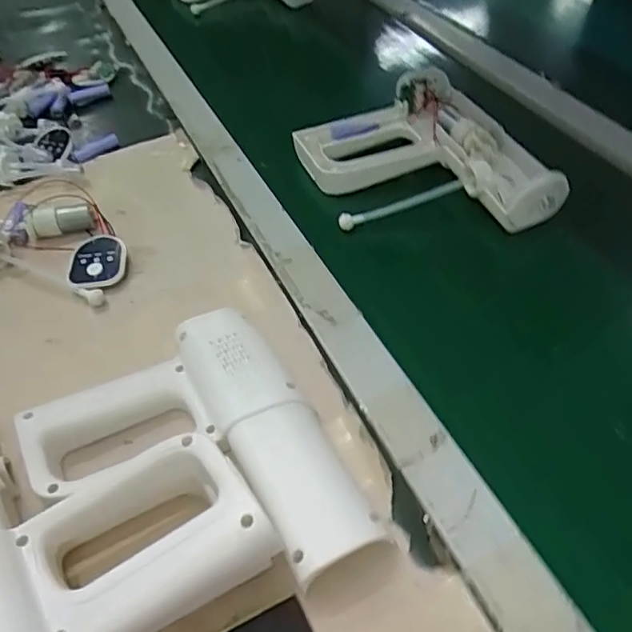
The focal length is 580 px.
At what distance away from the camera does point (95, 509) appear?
1.082ft

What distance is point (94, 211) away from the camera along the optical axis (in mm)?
544

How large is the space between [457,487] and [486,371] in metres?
0.430

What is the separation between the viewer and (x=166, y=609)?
0.296 metres

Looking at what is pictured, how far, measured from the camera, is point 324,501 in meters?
0.345

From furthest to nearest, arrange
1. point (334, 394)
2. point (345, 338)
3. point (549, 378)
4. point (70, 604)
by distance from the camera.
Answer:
point (549, 378), point (345, 338), point (334, 394), point (70, 604)

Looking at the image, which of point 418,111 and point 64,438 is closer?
point 64,438

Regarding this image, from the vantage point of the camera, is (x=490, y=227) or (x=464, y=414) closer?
(x=490, y=227)

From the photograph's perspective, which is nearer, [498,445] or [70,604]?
[70,604]

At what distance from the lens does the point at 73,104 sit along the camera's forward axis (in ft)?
2.332

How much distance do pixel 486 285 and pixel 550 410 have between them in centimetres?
25.1

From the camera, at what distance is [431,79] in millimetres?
605

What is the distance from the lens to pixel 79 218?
0.551 m

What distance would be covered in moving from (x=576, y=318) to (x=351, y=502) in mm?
511

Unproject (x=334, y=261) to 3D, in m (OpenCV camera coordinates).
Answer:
(0.018, -0.054, 0.572)

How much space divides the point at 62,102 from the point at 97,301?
346 millimetres

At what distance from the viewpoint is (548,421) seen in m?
0.812

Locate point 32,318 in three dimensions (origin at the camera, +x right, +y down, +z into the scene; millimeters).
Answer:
(-244, 2, 501)

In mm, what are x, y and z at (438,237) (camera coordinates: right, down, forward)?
(122, -79, 584)

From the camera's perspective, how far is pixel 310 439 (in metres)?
0.371

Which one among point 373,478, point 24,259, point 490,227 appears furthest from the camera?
point 490,227

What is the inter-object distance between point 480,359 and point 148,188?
45.2 cm

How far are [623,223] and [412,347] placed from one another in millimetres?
279
